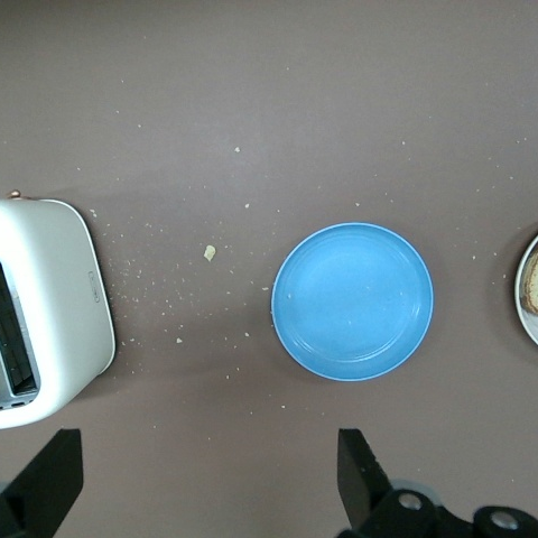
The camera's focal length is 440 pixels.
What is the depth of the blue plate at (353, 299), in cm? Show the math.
Actual span: about 19.7 cm
Opposite edges: (272, 302), (433, 302)
Span in pixels = 433 - 272 = 161 px
Depth = focal length * actual span / span in pixels = 440 * 19.7 / 161 = 53.8 cm
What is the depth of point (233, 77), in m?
0.53
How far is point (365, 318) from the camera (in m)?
0.55
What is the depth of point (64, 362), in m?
0.42
